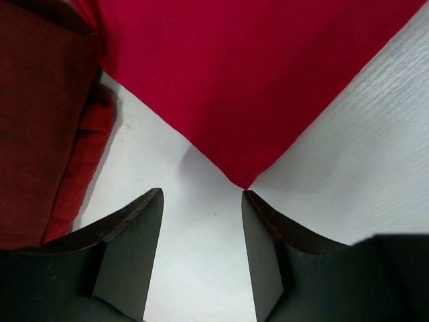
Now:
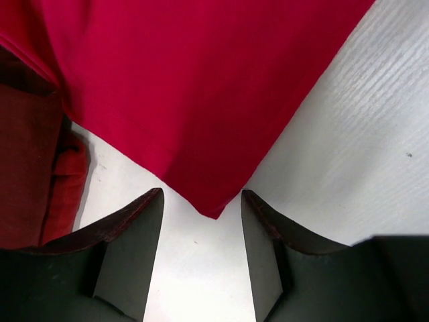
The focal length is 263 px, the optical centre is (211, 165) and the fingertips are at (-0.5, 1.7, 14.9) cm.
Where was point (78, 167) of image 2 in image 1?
[104, 123]
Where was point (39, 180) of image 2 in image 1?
[66, 130]
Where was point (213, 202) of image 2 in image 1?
[244, 171]
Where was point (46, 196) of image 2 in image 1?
[70, 149]
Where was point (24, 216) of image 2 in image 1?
[46, 167]
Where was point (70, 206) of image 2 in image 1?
[89, 165]
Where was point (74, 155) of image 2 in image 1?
[102, 110]
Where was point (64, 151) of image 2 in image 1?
[93, 104]
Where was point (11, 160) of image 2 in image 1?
[41, 104]
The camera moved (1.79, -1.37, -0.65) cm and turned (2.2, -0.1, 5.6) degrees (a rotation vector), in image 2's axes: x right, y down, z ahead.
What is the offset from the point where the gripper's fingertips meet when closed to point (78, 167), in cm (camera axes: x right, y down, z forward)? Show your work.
Match in image 1: (104, 123)
Lens distortion: small
Without the rotation = (104, 123) rotated by (-2.2, 0.1, -5.6) degrees = (102, 144)
Disparity in x = 102 - 78 = 24 px
Pixels from centre = 102 - 211 = -109 px
Depth = (focal length * move right - pixels from centre * move ahead) / disparity = (263 * 1.79 - (-109) * (-0.65)) / 24 = (470.77 - 70.85) / 24 = 399.92 / 24 = 16.7 cm
Right of the camera = (x - centre x) * depth / focal length = (78 - 211) * 16.7 / 263 = -8.4 cm
Down from the camera = (y - centre y) * depth / focal length = (167 - 165) * 16.7 / 263 = 0.1 cm
From the fingertips = (right, down, depth) - fingertips = (-8.4, 0.1, 16.7) - (-0.5, 1.7, 14.9) = (-7.9, -1.6, 1.8) cm
Between the fingers? no
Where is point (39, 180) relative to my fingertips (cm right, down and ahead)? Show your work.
Match in image 1: (66, 130)
Lens distortion: small
Without the rotation = (66, 130) rotated by (-2.2, 0.1, -5.6) degrees = (65, 154)
Disparity in x = 65 - 39 = 26 px
Pixels from centre = 65 - 211 = -146 px
Depth = (focal length * move right - pixels from centre * move ahead) / disparity = (263 * 1.79 - (-146) * (-0.65)) / 26 = (470.77 - 94.9) / 26 = 375.87 / 26 = 14.5 cm
Right of the camera = (x - centre x) * depth / focal length = (39 - 211) * 14.5 / 263 = -9.5 cm
Down from the camera = (y - centre y) * depth / focal length = (180 - 165) * 14.5 / 263 = 0.8 cm
From the fingertips = (right, down, depth) - fingertips = (-9.5, 0.8, 14.5) - (-0.5, 1.7, 14.9) = (-9.0, -0.9, -0.4) cm
Between the fingers? no
